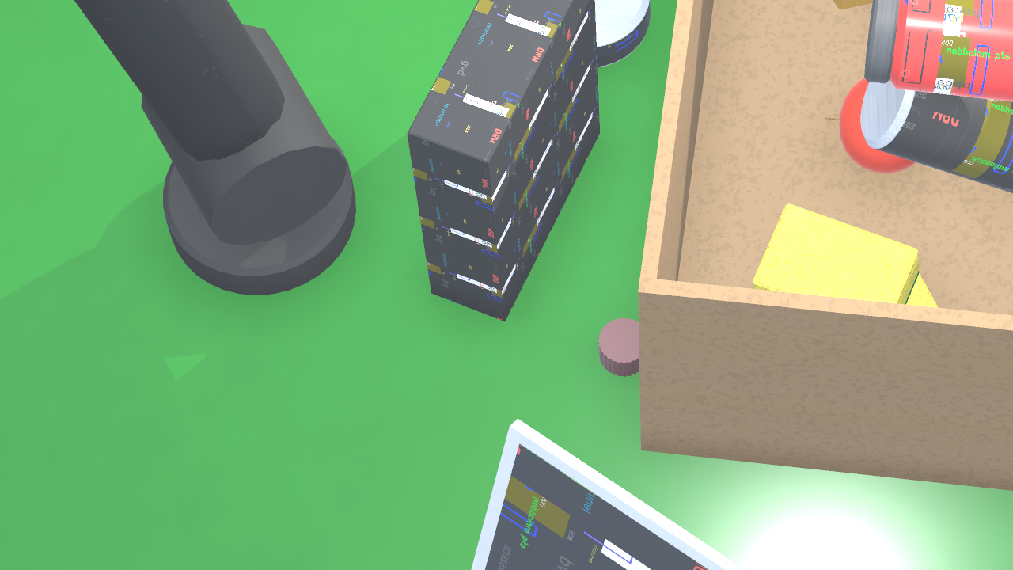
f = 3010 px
Prompt: What distance separates the cap seen at [620, 347] from the box seen at [503, 145]? No need to be exact. Write numbers in words.
Response: Twenty centimetres.

Prompt: What distance separates the sponge seen at [835, 260] from pixel [264, 239]? No need to be exact. Write numbers in words.
Response: Thirty-six centimetres.

Prompt: What distance separates pixel [458, 245] from pixel [101, 53]? No need to be exact. Write numbers in words.
Response: Thirty-four centimetres.

Prompt: What distance separates pixel [707, 175] from pixel [776, 22]? No need to be exact. Write numbers in words.
Response: Thirteen centimetres.

Prompt: What distance separates pixel [819, 56] from pixel [302, 81]? No need to be exact. Write numbers in words.
Response: Thirty-five centimetres.

Prompt: For this image, determine the depth of the box seen at [503, 145]. No need to be exact. Write numbers in words.
Response: One hundred eighty centimetres.

Prompt: Depth estimate for pixel [776, 22], please. No need to be exact. Write numbers in words.
Response: Two hundred six centimetres.

Prompt: How far back from the lens is pixel [302, 81]? No need to be exact. Write numbers in words.
Response: Two hundred six centimetres.

